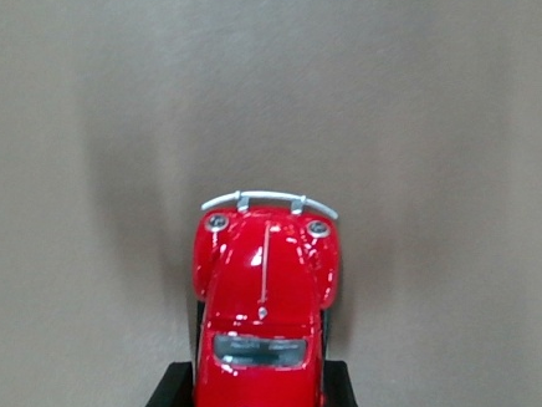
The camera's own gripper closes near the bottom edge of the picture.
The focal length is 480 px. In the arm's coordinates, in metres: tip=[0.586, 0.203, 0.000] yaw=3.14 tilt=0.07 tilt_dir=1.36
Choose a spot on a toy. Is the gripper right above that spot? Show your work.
Toy: at (259, 362)
Where the gripper would land: (257, 388)
Offset right in the picture ≈ 0.003 m
Offset up in the picture ≈ 0.022 m
Picture right, in the arm's axes = (cos(yaw), sin(yaw)) = (cos(3.14), sin(3.14)) = (-1.000, 0.002)
Picture up, in the arm's axes = (-sin(yaw), cos(yaw)) = (-0.002, -1.000)
Move = offset right × picture right + offset up × picture up = 0.003 × (-1.000, 0.002) + 0.022 × (-0.002, -1.000) = (-0.003, -0.022) m
New position = tip + move = (0.586, 0.203) + (-0.003, -0.022) = (0.583, 0.181) m
Length of the move = √((-0.003)² + (-0.022)²) = 0.022 m
Lined up (within 0.02 m)? 0.022 ≥ 0.02, so no
